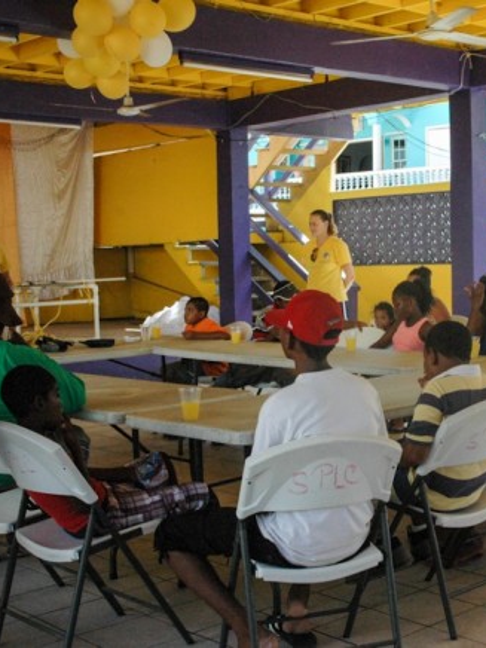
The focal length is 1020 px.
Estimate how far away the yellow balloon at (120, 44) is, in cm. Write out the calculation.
Opposite edges: (103, 43), (141, 43)
Actual size ~ 21.7 cm
Size in the image = 141 - 103 = 38 px
Distance = focal length * actual size / size in the image = 1020 * 21.7 / 38 = 582.5 cm
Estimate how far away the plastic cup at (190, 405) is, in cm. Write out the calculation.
Opposite edges: (190, 386), (190, 421)
Actual size ~ 13.2 cm
Size in the image = 421 - 386 = 35 px
Distance = focal length * actual size / size in the image = 1020 * 13.2 / 35 = 384.7 cm
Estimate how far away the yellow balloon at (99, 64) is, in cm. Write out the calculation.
Opposite edges: (83, 64), (120, 64)
Actual size ~ 21.9 cm
Size in the image = 120 - 83 = 37 px
Distance = focal length * actual size / size in the image = 1020 * 21.9 / 37 = 603.7 cm
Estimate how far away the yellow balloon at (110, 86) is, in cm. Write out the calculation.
Opposite edges: (95, 86), (129, 86)
Actual size ~ 21.2 cm
Size in the image = 129 - 95 = 34 px
Distance = focal length * actual size / size in the image = 1020 * 21.2 / 34 = 636.0 cm
